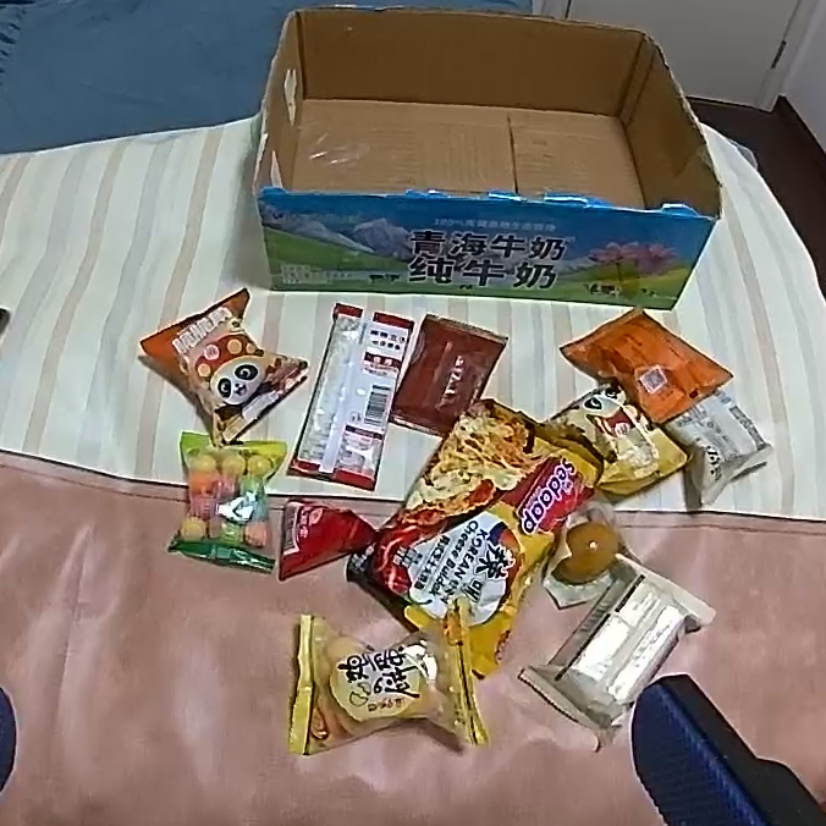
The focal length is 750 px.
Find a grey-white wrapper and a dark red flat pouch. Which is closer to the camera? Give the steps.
Grey-white wrapper: pixel (722, 439), depth ~ 47.5 cm
Dark red flat pouch: pixel (447, 374), depth ~ 54.2 cm
Comparison: 47.5 < 54.2
Closer to the camera: grey-white wrapper
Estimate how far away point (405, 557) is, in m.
0.487
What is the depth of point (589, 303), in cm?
56.0
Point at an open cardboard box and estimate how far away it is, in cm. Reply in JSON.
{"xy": [484, 249], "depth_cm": 51.7}
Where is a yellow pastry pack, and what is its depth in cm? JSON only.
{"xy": [392, 689], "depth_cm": 42.1}
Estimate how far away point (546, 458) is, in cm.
49.6
